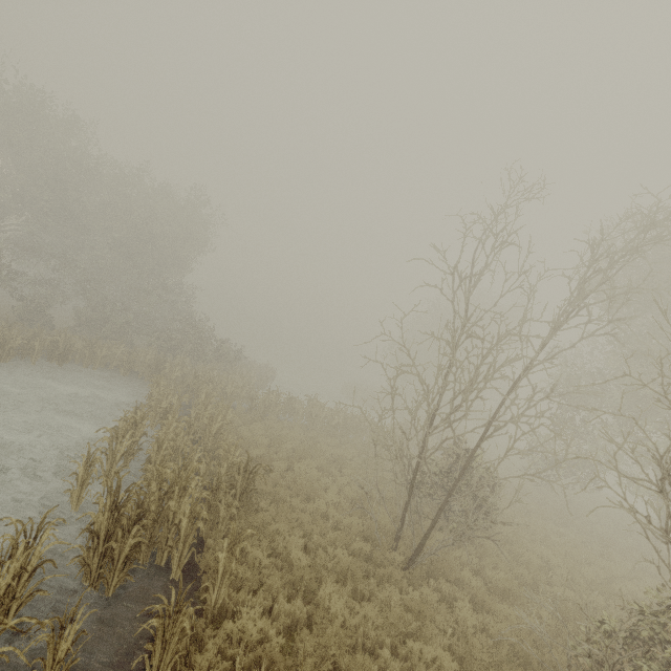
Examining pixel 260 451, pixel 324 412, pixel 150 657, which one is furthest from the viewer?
pixel 324 412

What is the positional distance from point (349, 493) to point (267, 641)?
644cm

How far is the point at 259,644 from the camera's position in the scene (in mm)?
5453

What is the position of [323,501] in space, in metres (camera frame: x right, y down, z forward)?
(-0.36, 4.96, 10.02)

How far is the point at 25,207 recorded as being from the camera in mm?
24906

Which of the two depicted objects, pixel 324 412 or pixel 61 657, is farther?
pixel 324 412

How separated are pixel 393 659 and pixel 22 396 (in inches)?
606

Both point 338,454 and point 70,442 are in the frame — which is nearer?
point 70,442

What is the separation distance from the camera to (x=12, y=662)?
4395mm

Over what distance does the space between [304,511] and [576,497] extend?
20.8 m

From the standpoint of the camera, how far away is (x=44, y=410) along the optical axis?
491 inches

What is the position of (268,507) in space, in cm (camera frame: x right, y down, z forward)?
(-190, 492, 958)

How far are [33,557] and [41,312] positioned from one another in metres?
26.1

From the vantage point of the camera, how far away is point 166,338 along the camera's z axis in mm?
27172

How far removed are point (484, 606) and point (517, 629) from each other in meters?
0.69

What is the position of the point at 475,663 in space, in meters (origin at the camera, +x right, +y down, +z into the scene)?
(2.51, 5.89, 6.03)

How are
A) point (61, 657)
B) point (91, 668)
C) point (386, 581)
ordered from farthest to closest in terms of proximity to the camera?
point (386, 581)
point (91, 668)
point (61, 657)

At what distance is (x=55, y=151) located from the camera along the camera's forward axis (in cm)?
2741

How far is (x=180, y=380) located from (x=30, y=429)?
892 cm

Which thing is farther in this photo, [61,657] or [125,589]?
[125,589]

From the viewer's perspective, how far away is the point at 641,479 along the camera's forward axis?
5195 millimetres
